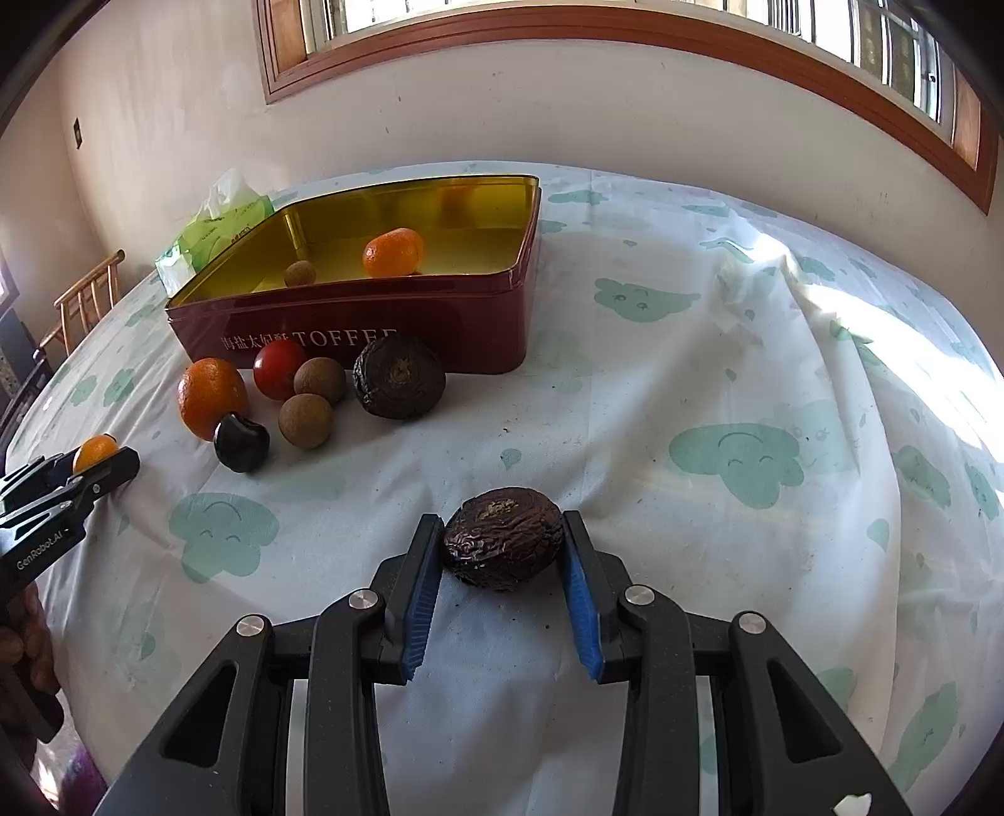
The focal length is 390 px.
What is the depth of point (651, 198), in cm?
35.7
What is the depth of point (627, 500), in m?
0.133
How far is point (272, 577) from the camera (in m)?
0.118
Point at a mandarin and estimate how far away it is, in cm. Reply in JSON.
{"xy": [211, 386], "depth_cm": 14.2}
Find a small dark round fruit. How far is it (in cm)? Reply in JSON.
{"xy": [507, 533], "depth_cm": 10.3}
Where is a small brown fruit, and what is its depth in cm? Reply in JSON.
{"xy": [305, 415], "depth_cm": 14.6}
